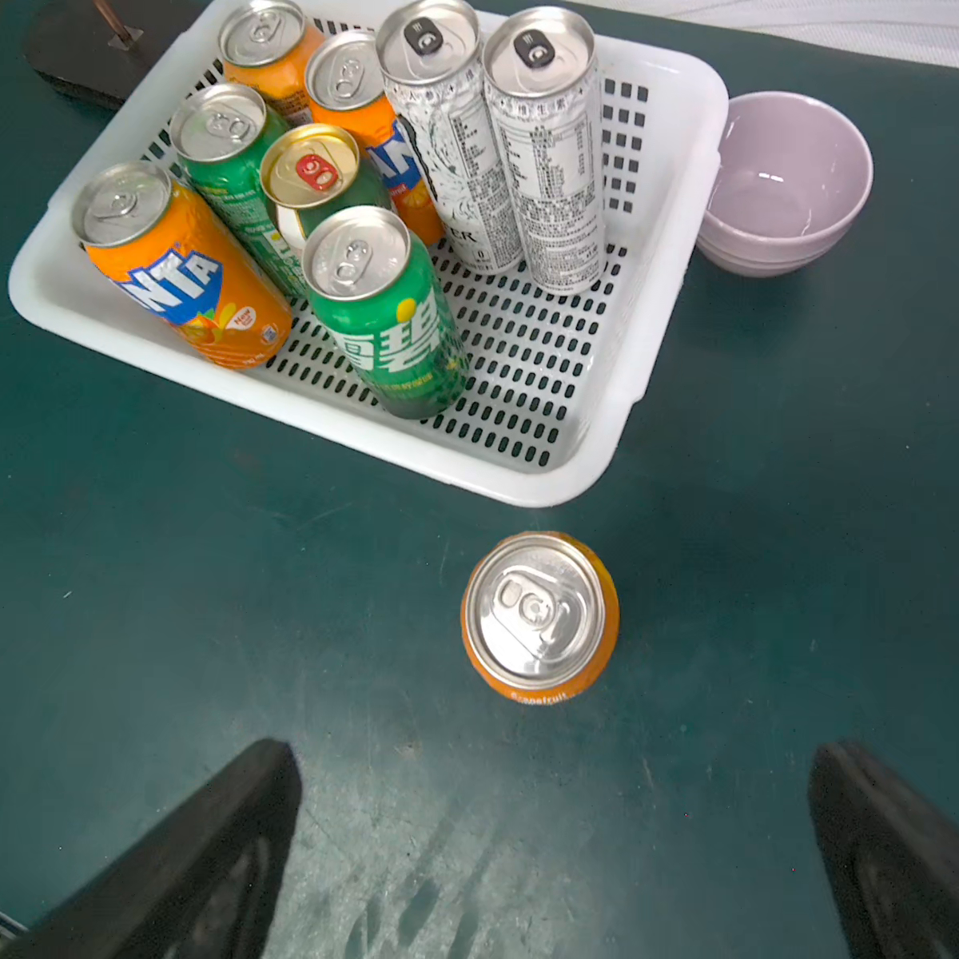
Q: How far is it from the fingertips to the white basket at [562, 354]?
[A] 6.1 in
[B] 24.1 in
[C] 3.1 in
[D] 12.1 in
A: D
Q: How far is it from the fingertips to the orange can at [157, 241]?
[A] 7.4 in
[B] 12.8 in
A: B
